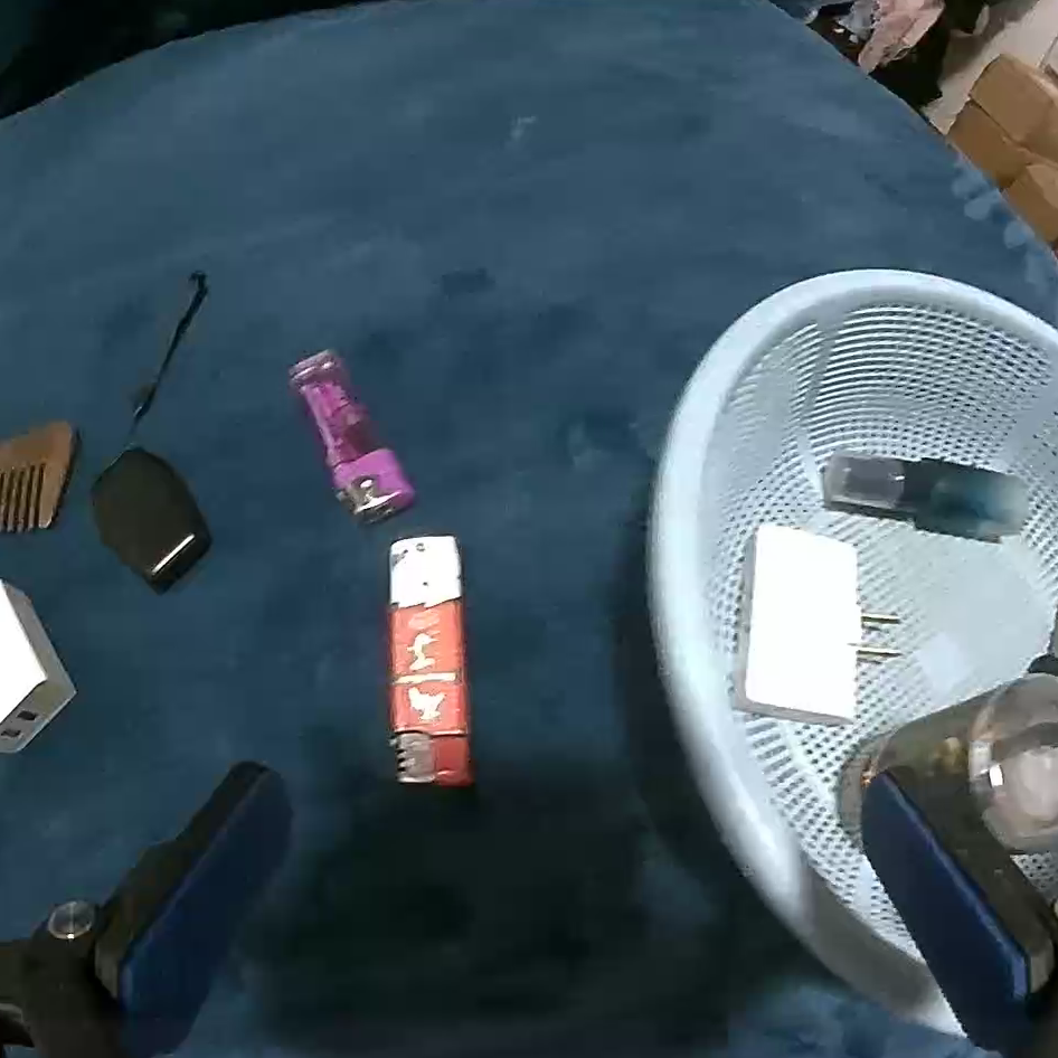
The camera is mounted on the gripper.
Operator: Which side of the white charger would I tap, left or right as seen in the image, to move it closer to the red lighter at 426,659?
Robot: left
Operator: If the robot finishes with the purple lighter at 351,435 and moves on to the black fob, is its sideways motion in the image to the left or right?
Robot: left
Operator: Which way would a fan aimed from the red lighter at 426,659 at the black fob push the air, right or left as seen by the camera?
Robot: left
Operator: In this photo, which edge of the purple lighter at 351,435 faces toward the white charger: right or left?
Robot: left
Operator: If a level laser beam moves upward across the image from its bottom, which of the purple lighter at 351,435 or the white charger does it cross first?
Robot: the white charger
